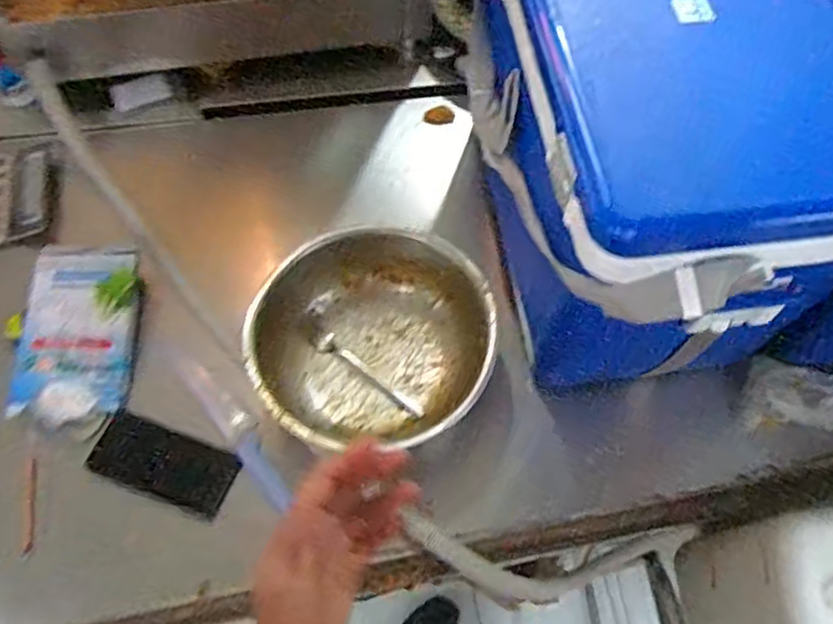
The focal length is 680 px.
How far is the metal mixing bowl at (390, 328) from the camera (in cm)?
82.4
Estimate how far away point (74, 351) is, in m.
0.790
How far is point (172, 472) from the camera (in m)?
0.789
